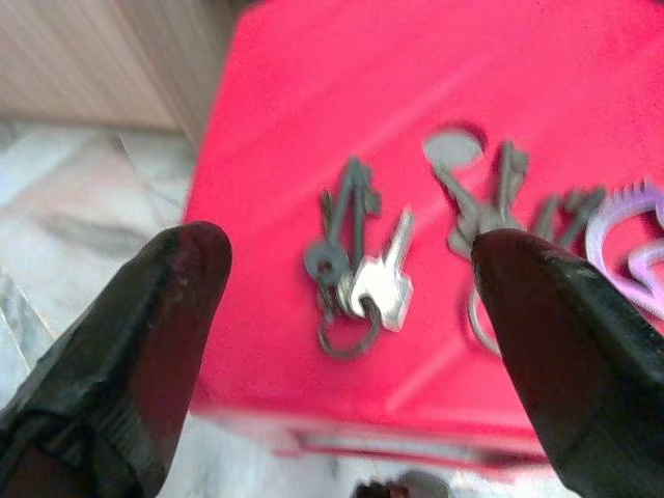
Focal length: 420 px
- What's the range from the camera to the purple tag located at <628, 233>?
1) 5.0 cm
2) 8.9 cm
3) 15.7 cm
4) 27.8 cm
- 3
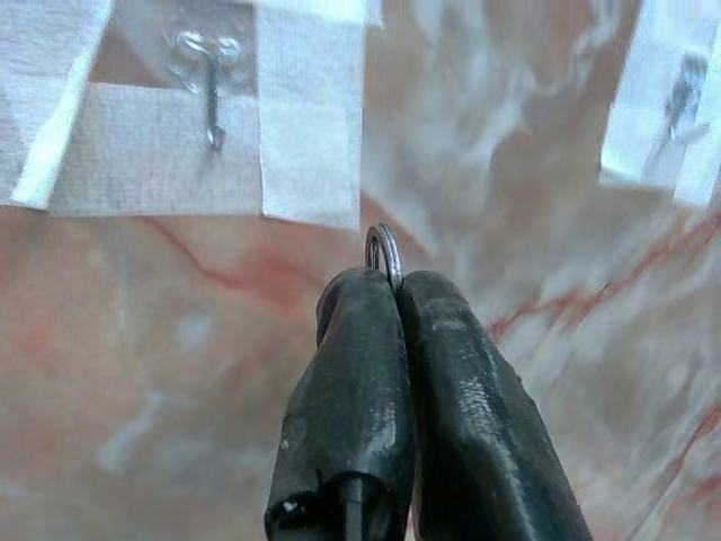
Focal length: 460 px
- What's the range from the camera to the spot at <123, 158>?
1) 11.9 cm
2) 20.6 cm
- 1
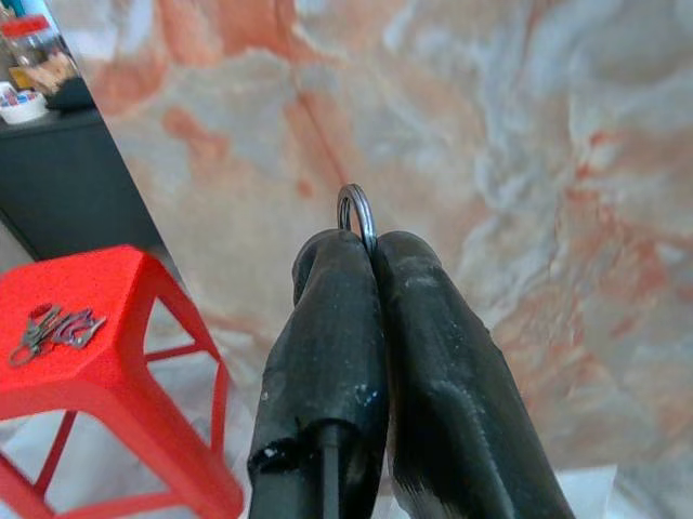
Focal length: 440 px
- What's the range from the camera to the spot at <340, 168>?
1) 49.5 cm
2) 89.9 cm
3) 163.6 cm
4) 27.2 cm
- 4
